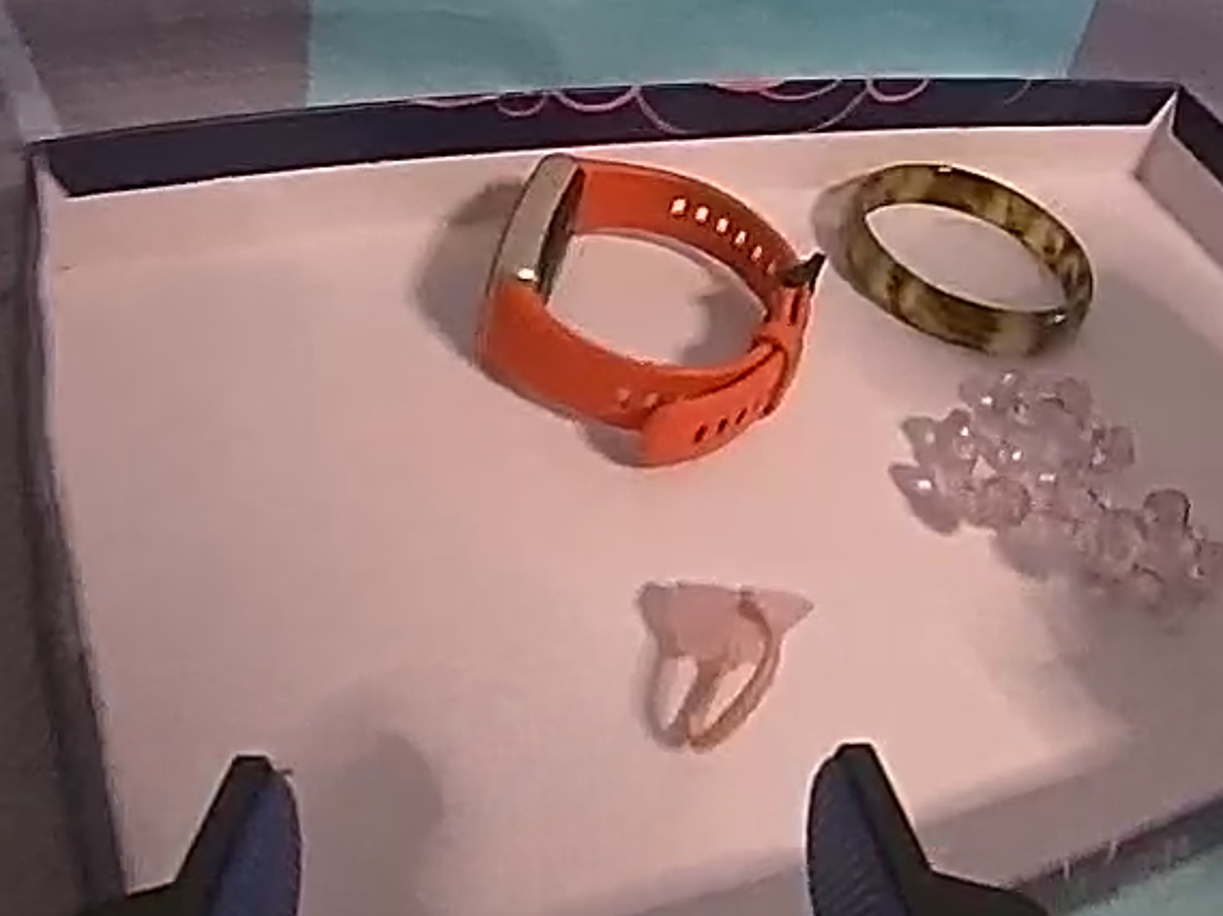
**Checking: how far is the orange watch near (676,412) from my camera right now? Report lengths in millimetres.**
226 millimetres

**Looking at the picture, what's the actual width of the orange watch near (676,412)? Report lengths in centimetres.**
5.9 centimetres

